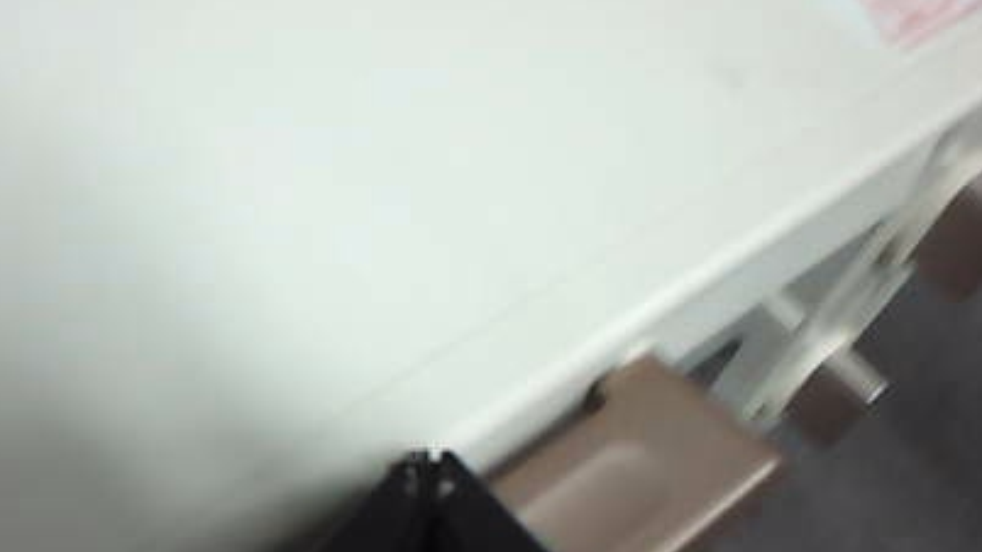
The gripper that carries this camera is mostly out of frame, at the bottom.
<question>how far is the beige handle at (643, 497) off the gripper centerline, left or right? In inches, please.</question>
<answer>1.2 inches right</answer>
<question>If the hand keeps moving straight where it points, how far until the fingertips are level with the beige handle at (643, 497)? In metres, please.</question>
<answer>approximately 0.033 metres</answer>
